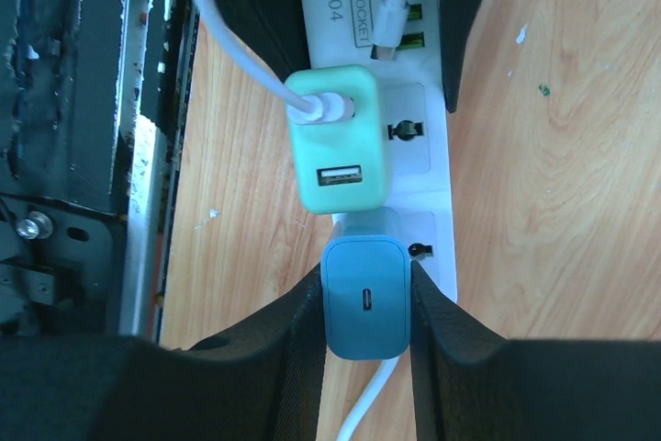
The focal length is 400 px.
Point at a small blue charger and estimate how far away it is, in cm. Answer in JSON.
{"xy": [365, 261], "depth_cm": 12.1}
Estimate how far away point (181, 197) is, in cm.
19.2
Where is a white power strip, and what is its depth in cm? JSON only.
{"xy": [339, 18], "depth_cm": 13.9}
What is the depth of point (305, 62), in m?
0.142
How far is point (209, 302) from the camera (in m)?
0.207
